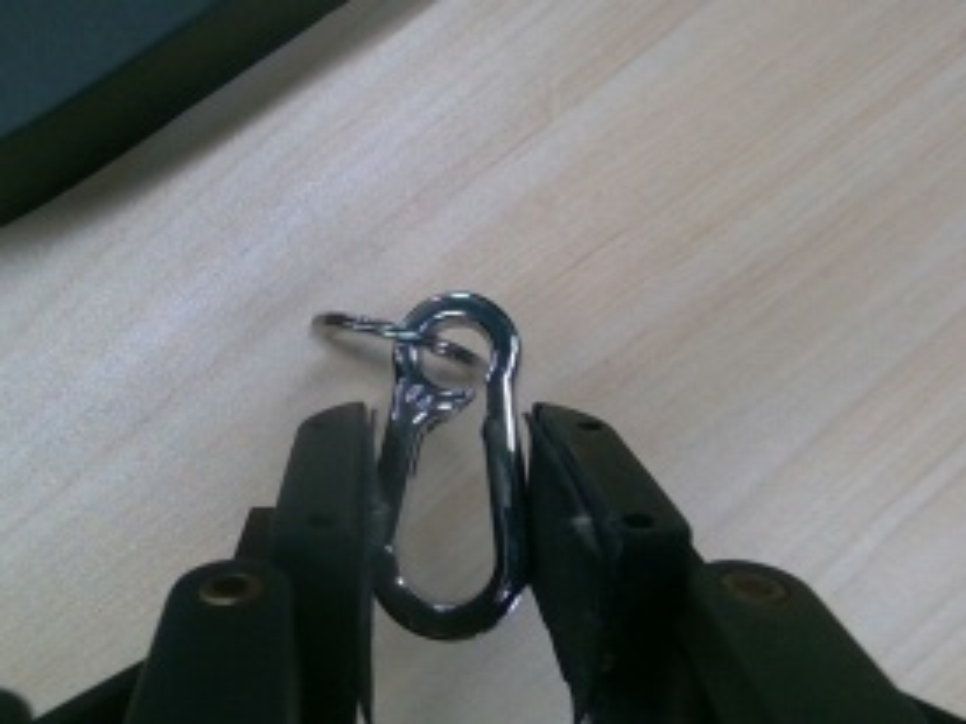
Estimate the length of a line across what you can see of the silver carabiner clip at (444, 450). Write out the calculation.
Actual size ≈ 4.8 cm
Endpoints: (413, 310), (484, 631)
Apparent size = √((484 - 413)² + (631 - 310)²) = 329 px
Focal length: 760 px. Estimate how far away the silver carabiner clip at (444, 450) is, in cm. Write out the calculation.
Distance = focal length · actual size / apparent size = 760 · 4.8 / 329 = 11.1 cm
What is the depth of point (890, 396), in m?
0.156
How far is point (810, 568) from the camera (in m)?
0.154
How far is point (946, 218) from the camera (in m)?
0.157
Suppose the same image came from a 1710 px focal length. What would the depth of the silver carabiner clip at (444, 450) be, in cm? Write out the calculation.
Distance = focal length · actual size / apparent size = 1710 · 4.8 / 329 = 24.9 cm
